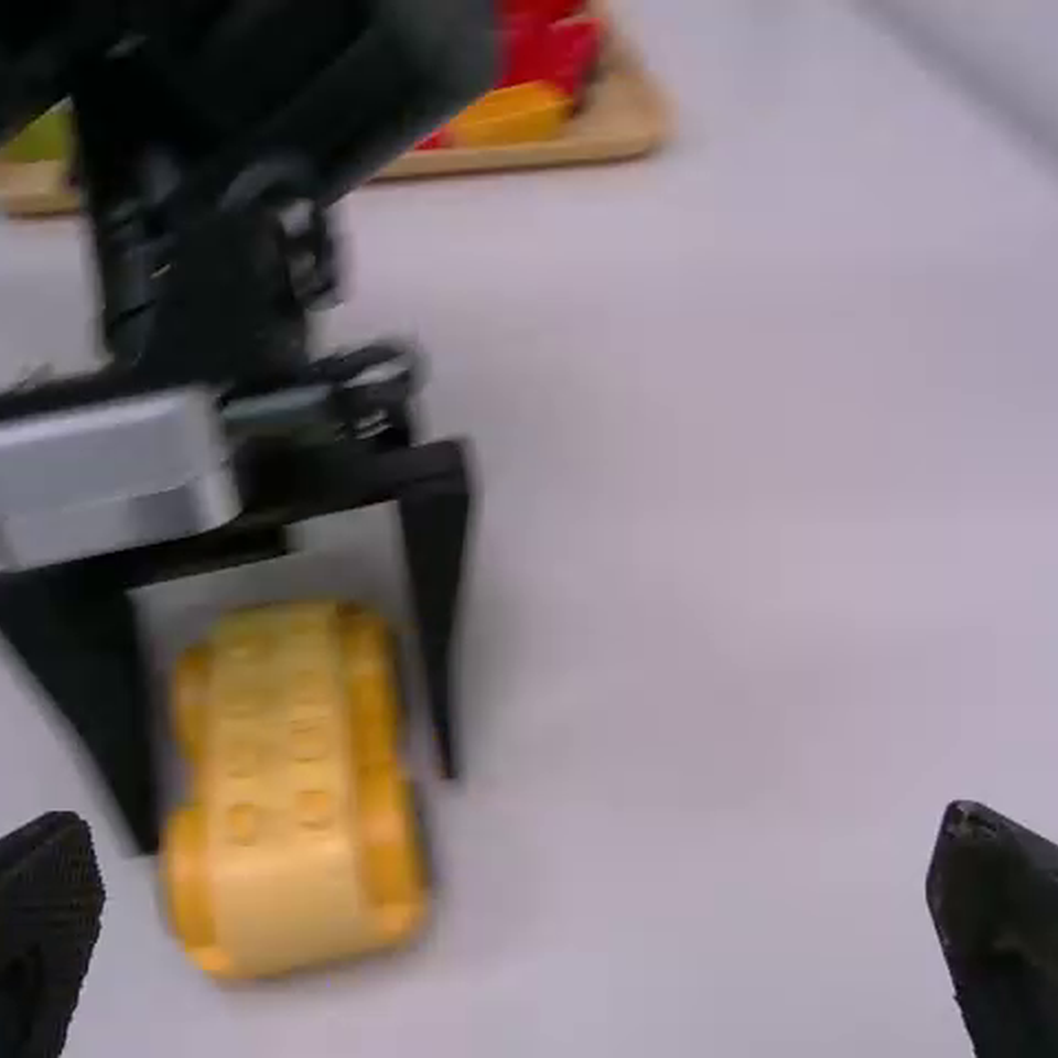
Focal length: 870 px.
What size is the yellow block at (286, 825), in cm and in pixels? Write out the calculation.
Actual size ≈ 8.8 cm
Opposite edges: (254, 611), (308, 964)
Apparent size = √((308 - 254)² + (964 - 611)²) = 357 px
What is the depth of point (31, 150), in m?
0.479
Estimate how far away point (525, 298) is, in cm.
38.9
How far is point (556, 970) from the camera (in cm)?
20.7
